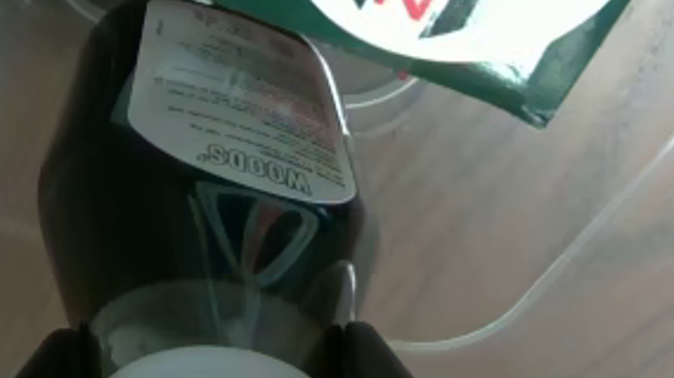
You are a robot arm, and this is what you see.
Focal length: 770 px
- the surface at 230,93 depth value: 11.9 centimetres
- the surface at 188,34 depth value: 12.7 centimetres
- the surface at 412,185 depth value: 22.0 centimetres
